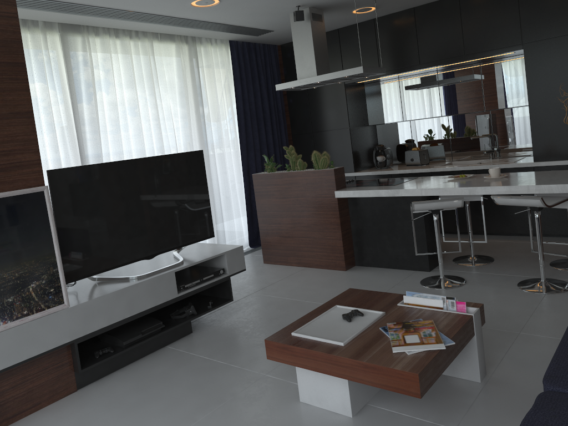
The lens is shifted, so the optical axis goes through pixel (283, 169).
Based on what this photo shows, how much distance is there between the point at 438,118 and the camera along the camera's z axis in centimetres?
607

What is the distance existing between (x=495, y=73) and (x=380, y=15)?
1429mm

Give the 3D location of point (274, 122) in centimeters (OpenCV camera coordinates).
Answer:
(-13, -62, 649)

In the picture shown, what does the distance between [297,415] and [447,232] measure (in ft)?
12.1

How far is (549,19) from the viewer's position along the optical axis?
15.1 ft

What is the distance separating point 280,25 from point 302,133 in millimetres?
1619

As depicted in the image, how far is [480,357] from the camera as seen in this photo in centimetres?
241

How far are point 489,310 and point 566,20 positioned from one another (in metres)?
2.90

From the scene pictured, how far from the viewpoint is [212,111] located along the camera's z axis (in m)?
5.79

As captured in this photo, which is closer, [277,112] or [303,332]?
[303,332]

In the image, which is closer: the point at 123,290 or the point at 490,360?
the point at 490,360

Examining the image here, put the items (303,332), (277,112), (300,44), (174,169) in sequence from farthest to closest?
1. (277,112)
2. (300,44)
3. (174,169)
4. (303,332)

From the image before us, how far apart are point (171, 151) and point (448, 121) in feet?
10.9

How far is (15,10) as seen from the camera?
2693 millimetres

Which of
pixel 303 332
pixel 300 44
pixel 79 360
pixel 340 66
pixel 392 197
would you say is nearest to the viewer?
pixel 303 332

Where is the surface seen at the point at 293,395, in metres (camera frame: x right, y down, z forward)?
(0.05, 1.15, 2.50)

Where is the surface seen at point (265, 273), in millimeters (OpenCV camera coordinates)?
(-178, 1029, 4826)

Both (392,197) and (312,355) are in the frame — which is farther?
(392,197)

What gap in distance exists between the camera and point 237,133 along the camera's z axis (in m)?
6.07

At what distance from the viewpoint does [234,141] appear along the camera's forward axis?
19.7 ft

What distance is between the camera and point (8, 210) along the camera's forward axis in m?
2.60

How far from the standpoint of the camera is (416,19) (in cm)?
539

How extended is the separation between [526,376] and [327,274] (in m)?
2.29
